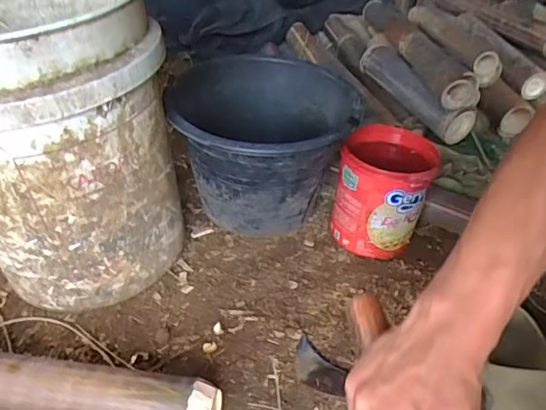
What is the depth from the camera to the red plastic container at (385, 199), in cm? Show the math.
Opposite edges: (402, 127), (351, 252)
Physical size across the view ~ 20.9 cm
Apparent size = sqrt((402 - 351)**2 + (252 - 127)**2) = 135 px
Focal length ~ 500 px
Depth = focal length * physical size / apparent size = 500 * 20.9 / 135 = 77.4 cm
